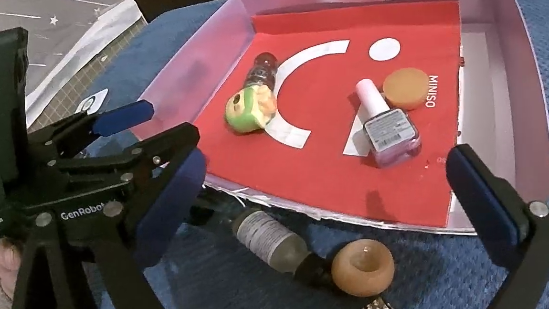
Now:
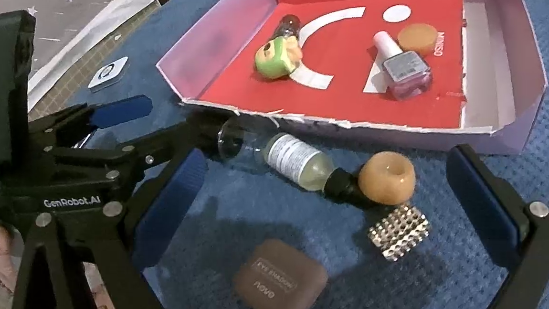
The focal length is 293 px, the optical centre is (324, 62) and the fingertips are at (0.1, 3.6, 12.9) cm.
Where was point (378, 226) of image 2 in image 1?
out of view
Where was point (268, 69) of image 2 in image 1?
[238, 125]
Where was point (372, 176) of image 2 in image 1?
[345, 268]
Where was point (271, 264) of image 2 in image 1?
out of view
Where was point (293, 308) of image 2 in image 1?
out of view
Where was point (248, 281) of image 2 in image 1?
out of view
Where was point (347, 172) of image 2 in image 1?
[321, 257]
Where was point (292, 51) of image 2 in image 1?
[264, 104]
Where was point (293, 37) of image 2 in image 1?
[265, 86]
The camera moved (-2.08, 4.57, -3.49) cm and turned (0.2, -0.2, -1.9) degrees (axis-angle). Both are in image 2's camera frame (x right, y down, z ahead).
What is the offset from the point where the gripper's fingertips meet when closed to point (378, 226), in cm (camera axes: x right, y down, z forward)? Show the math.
Match in image 1: out of view, so can't triangulate
Depth ≈ 14.1 cm
Right of the camera ≈ 3.0 cm
Down from the camera ≈ 9.0 cm
Offset = (right, down, depth) − fingertips = (3.0, 9.0, 14.1) − (0.1, 3.6, 12.9) = (2.9, 5.4, 1.2) cm
If I closed now, would that point be between the fingertips? no
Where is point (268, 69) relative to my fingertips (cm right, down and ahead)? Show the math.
Match in image 1: (238, 125)
Lens distortion: small
With the camera's turn undone = (238, 125) rotated by (-0.2, 0.2, 1.9) degrees = (237, 123)
Parallax in y = 123 − 69 = 54 px
Pixels from centre = 123 − 62 = 61 px
Depth = (focal length × move down − pixels from centre × move ahead) / parallax = (293 × 4.57 − 61 × (-3.49)) / 54 = (1339.01 − (-212.89)) / 54 = 1551.9 / 54 = 28.7 cm
Right of the camera = (x − centre x) × depth / focal length = (268 − 324) × 28.7 / 293 = -5.5 cm
Down from the camera = (y − centre y) × depth / focal length = (69 − 62) × 28.7 / 293 = 0.7 cm
Offset = (right, down, depth) − fingertips = (-5.5, 0.7, 28.7) − (0.1, 3.6, 12.9) = (-5.6, -2.9, 15.8) cm
If I closed now, would that point be between the fingertips? no
